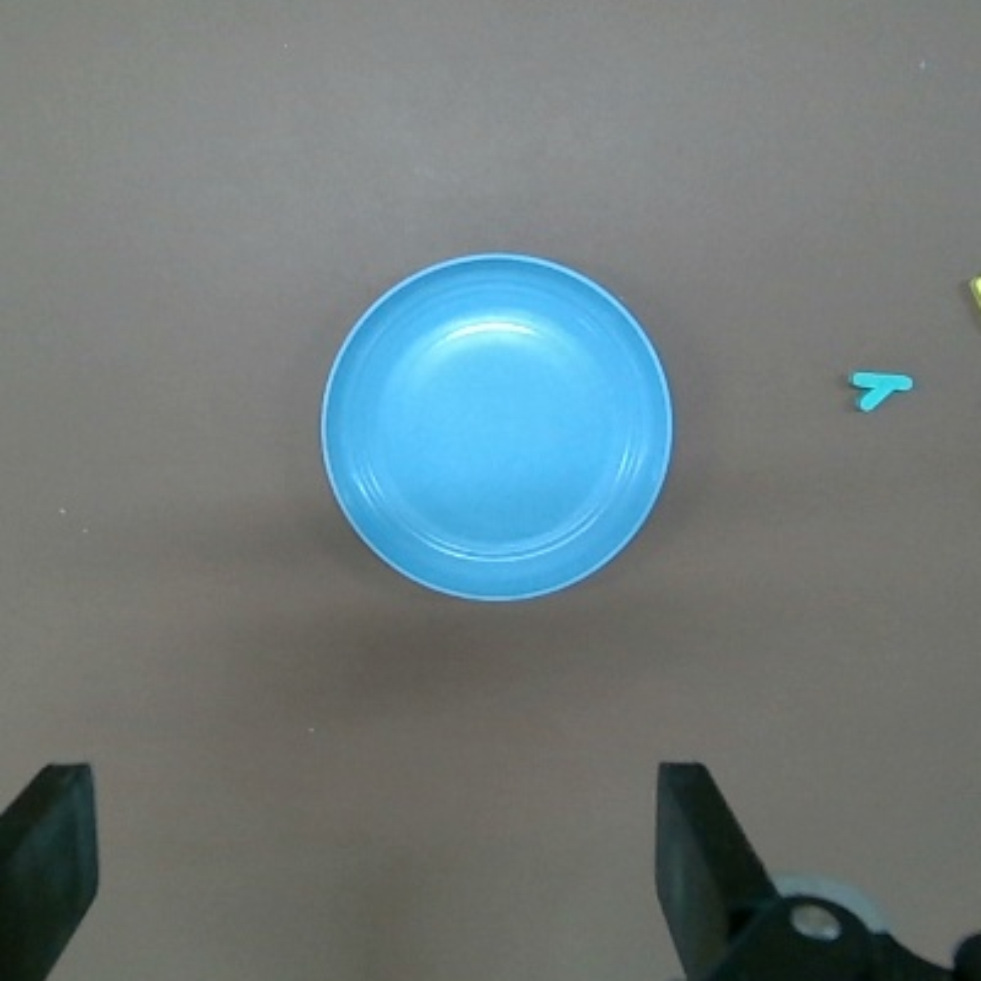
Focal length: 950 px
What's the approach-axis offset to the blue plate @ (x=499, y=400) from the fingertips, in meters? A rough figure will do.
~0.39 meters
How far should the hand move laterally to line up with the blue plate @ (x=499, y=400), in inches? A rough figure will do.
Right 2 inches
